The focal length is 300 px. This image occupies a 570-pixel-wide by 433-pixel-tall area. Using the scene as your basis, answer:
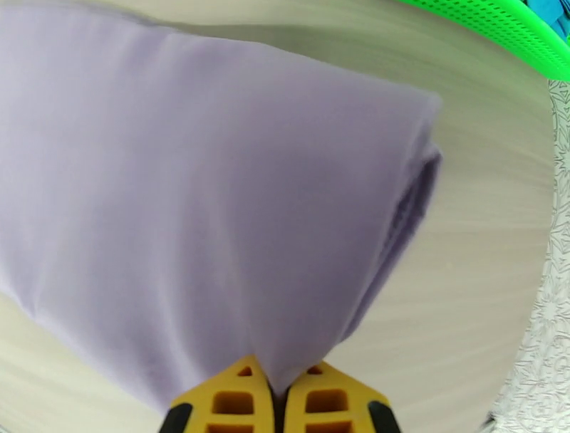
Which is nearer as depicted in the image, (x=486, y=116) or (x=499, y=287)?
(x=486, y=116)

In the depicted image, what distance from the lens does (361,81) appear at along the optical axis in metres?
0.178

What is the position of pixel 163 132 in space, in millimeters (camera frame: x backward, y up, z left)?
(-160, 51, 69)

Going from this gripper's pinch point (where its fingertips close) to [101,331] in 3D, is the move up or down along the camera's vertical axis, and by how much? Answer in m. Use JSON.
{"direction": "down", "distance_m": 0.029}

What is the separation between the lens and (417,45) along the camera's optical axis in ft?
0.593

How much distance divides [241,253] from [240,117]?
79mm

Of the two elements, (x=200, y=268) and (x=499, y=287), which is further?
(x=499, y=287)

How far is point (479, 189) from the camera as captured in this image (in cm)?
20.6

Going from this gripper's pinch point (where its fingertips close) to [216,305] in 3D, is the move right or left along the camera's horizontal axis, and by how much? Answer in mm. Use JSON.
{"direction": "left", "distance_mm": 43}

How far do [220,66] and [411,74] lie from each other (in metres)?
0.134

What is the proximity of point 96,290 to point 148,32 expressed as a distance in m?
0.172

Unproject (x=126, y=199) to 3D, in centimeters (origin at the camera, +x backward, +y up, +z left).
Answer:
(-16.2, 1.2, 9.4)

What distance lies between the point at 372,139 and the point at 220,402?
6.55 inches

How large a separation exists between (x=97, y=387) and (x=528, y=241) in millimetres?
431

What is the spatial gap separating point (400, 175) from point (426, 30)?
0.131 meters

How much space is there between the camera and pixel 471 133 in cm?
19.8

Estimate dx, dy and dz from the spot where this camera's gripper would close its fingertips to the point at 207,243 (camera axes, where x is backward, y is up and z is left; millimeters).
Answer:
(-82, 35, 46)

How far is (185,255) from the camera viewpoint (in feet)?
0.561

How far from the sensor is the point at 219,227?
0.171m

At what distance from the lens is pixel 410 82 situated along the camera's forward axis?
184 mm

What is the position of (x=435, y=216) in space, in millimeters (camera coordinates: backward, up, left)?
(-201, 2, -114)

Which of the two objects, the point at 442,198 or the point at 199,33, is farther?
the point at 442,198

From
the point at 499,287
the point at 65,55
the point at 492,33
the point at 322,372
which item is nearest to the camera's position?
the point at 322,372

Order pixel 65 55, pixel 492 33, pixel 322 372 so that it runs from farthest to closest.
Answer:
1. pixel 492 33
2. pixel 65 55
3. pixel 322 372

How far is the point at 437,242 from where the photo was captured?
20.5cm

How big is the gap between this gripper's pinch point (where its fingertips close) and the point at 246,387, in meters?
0.025

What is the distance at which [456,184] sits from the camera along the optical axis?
20.1cm
